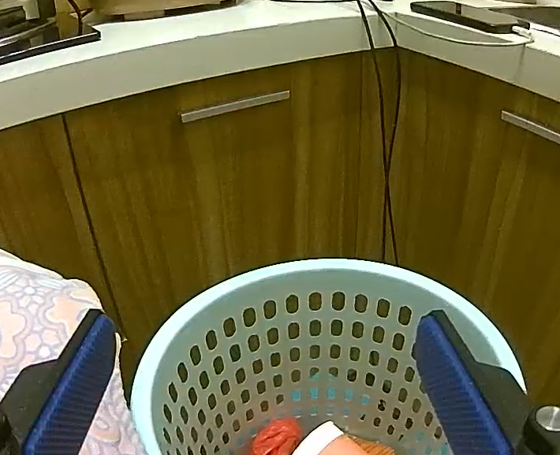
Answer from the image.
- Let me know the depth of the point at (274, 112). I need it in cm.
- 59.1 centimeters.
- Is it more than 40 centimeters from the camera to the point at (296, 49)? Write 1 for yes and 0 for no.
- 1
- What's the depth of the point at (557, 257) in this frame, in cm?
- 50.3 centimeters.
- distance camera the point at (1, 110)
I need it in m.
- 0.411 meters.
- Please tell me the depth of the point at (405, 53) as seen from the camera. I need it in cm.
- 60.5 centimeters.
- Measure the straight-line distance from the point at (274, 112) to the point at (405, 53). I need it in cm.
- 19.7 centimeters.
